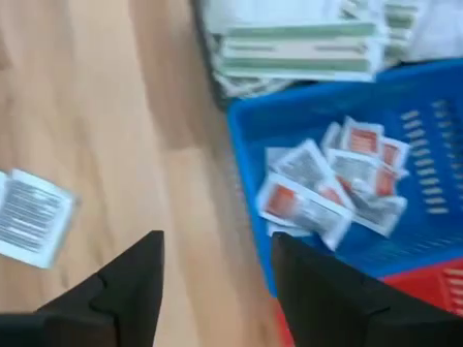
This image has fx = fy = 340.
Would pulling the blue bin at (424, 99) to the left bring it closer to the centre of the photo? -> Yes.
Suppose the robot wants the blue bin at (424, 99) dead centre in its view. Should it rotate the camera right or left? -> Right.
